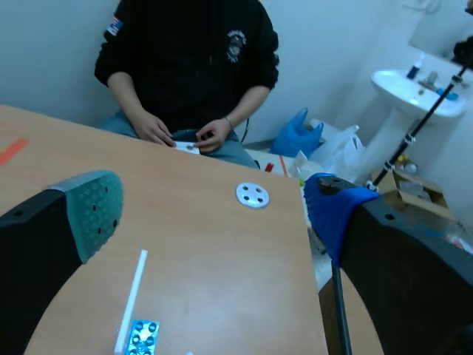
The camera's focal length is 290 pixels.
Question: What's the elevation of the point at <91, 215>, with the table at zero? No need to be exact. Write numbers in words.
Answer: thirty-one centimetres

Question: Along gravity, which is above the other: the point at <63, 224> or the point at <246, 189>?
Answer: the point at <63, 224>

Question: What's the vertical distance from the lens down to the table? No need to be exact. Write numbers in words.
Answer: forty-one centimetres

